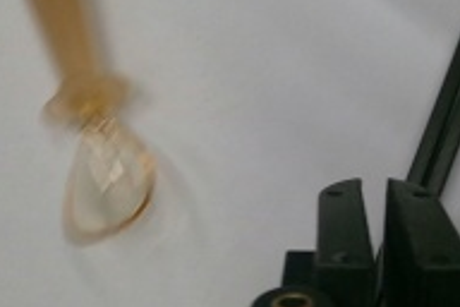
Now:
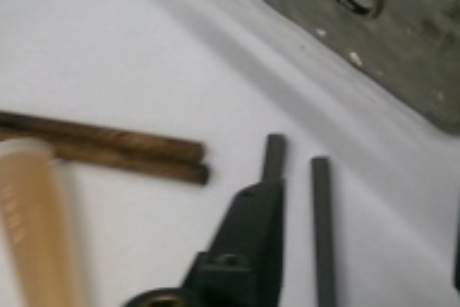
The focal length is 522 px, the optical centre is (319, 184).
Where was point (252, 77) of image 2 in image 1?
out of view
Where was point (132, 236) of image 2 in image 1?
[144, 12]
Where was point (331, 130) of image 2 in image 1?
out of view
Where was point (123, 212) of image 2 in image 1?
out of view
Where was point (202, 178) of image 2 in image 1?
out of view
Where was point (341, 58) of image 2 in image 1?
out of view
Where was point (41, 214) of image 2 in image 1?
out of view
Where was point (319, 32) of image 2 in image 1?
out of view
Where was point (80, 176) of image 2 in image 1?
out of view
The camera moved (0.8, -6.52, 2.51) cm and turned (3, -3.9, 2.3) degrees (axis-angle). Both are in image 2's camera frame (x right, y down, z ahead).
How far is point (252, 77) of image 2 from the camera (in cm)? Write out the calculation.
Match in image 1: out of view, so can't triangulate
Depth by eye: about 18.6 cm
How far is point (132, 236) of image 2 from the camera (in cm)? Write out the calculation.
Match in image 1: (144, 12)
Lens distortion: small
Corrected for the turn = (144, 12) rotated by (-3, 3.9, -2.3) degrees = (179, 51)
Shift in y = 51 - 236 = -185 px
Pixels from centre = 51 - 184 = -133 px
Depth = (focal length * move down - pixels from centre * move ahead) / shift = (522 * (-6.52) - (-133) * 2.51) / (-185) = (-3403.44 - (-333.83)) / (-185) = -3069.61 / (-185) = 16.6 cm
